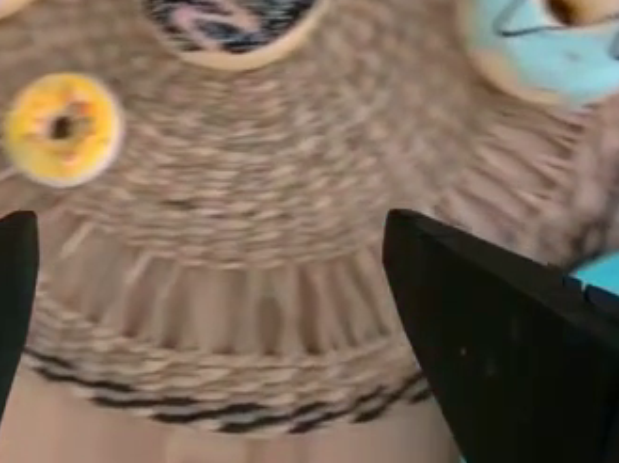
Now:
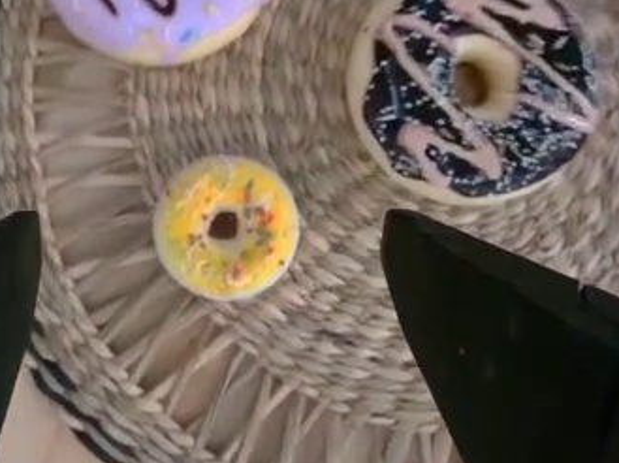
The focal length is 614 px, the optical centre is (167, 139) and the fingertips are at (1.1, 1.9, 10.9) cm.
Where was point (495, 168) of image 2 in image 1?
[252, 24]
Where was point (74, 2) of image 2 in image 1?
out of view
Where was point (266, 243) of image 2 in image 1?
[88, 128]
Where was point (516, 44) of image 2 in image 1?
out of view
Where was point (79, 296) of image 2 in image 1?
out of view
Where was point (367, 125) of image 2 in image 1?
[147, 18]
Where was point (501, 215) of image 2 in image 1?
[297, 77]
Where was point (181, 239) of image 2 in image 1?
[19, 140]
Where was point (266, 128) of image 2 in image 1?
[90, 53]
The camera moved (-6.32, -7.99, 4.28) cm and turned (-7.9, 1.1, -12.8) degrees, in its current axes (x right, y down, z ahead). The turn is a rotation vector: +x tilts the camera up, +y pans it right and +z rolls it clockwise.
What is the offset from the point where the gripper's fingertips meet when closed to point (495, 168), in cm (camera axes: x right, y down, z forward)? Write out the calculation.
Match in image 1: (252, 24)
Lens distortion: small
Without the rotation = (252, 24) rotated by (7.9, -1.1, 12.8) degrees = (276, -44)
Parallax in x = 276 − 495 = -219 px
Pixels from centre = 276 − 167 = 109 px
Depth = (focal length × move right − pixels from centre × move ahead) / parallax = (614 × (-6.32) − 109 × 4.28) / (-219) = (-3880.48 − 466.52) / (-219) = -4347 / (-219) = 19.8 cm
Right of the camera = (x − centre x) × depth / focal length = (495 − 167) × 19.8 / 614 = 10.6 cm
Down from the camera = (y − centre y) × depth / focal length = (168 − 139) × 19.8 / 614 = 0.9 cm
From the fingertips = (right, down, depth) − fingertips = (10.6, 0.9, 19.8) − (1.1, 1.9, 10.9) = (9.5, -1.0, 8.9) cm
Between the fingers? no
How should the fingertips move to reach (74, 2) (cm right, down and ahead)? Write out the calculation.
Match in image 1: out of view, so can't triangulate
Depth by eye ≈ 19.9 cm
Right of the camera = (x − centre x) × depth / focal length = (74 − 167) × 19.9 / 614 = -3.0 cm
Down from the camera = (y − centre y) × depth / focal length = (2 − 139) × 19.9 / 614 = -4.4 cm
From the fingertips = (right, down, depth) − fingertips = (-3.0, -4.4, 19.9) − (1.1, 1.9, 10.9) = (-4.1, -6.3, 9.0) cm
Between the fingers? no
